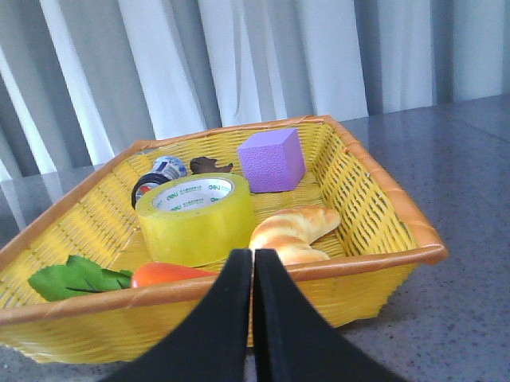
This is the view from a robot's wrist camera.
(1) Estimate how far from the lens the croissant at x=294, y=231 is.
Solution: Approximately 30.6 centimetres
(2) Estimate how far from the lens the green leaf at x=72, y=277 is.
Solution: Approximately 26.6 centimetres
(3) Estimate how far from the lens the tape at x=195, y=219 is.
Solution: Approximately 33.5 centimetres
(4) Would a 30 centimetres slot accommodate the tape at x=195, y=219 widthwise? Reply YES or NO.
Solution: YES
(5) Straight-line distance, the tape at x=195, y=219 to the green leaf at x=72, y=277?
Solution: Approximately 10.5 centimetres
